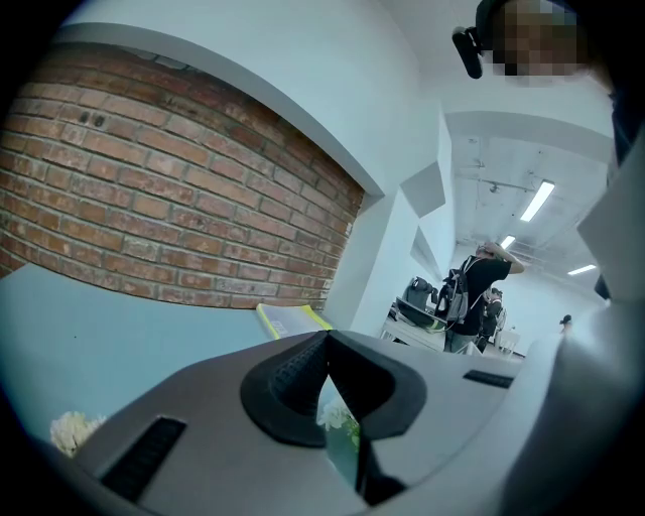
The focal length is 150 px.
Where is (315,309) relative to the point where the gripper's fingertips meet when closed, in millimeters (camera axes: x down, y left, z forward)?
(231, 56, 660)

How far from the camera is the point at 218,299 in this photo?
1.450 feet

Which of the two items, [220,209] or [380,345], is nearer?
[380,345]

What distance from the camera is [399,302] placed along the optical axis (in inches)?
41.32

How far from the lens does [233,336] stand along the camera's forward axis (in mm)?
356

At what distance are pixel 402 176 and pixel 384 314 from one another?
0.792 meters

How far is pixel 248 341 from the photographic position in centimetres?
36.3

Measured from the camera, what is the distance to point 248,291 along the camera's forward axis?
51.1cm

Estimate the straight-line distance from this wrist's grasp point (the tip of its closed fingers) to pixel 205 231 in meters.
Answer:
0.463

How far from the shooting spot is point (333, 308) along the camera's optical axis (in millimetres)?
760

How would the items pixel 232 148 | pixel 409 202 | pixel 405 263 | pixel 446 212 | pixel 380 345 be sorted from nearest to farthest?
pixel 380 345
pixel 232 148
pixel 409 202
pixel 405 263
pixel 446 212

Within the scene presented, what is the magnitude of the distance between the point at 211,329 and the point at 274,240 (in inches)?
13.73

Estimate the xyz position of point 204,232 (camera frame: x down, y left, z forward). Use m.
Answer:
(-0.069, 0.353, 0.374)

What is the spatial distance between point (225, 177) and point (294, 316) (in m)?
0.543

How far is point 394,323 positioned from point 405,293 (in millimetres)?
993

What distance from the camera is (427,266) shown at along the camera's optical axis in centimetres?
229.9

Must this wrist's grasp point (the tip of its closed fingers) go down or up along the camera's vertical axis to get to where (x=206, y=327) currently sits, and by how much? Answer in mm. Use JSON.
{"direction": "down", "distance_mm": 144}

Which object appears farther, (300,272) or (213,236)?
(300,272)

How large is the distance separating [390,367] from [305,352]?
0.045 metres

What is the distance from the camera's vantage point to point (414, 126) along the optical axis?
0.611m

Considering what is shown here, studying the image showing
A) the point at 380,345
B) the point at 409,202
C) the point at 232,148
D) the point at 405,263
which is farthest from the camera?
the point at 405,263

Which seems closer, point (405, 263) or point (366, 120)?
point (366, 120)

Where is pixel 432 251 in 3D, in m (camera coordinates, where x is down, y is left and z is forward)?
(-0.051, -1.279, 1.592)

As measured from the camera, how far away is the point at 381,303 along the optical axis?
2.671 feet

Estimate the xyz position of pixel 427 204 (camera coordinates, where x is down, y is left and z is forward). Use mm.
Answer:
(-312, -618, 791)

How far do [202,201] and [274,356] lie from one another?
476 mm

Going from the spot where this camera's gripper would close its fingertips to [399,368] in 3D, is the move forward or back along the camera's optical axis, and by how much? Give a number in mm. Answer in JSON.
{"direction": "back", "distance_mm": 56}
